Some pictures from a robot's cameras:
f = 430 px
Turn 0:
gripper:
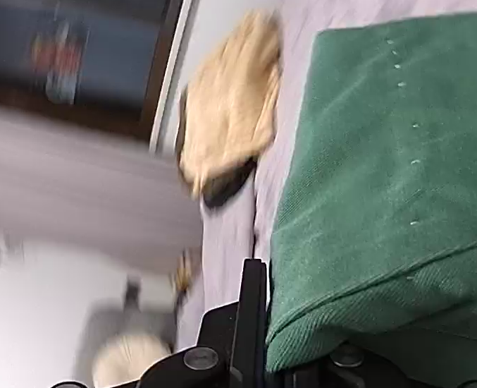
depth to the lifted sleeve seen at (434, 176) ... 9 cm
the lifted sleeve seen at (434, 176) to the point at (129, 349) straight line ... 194 cm
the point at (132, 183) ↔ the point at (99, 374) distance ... 98 cm
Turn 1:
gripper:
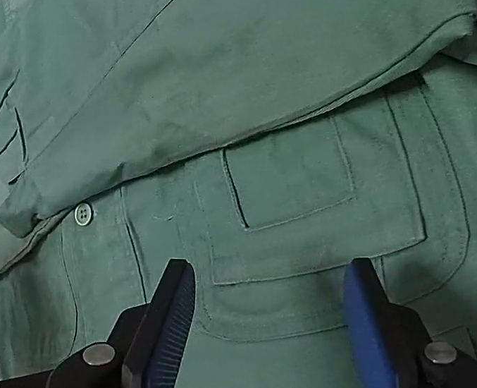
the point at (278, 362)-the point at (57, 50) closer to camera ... the point at (278, 362)
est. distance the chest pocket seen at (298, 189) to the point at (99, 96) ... 14 cm
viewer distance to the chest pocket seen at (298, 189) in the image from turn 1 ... 18 cm
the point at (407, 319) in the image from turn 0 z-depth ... 8 cm
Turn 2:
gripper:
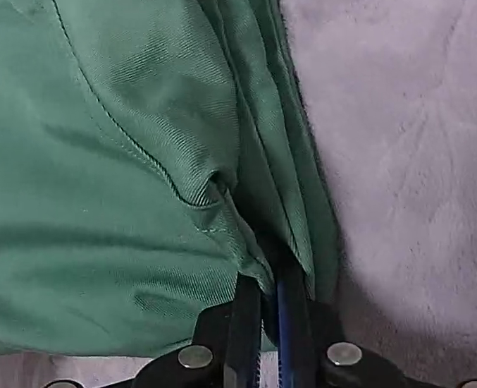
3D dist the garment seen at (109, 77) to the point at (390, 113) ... 8 cm
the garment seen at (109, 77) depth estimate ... 12 cm
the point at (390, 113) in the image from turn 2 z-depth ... 11 cm
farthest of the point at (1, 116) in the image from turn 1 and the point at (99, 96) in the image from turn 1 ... the point at (1, 116) in the image from turn 1
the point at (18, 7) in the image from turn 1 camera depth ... 32 cm
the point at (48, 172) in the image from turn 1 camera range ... 28 cm
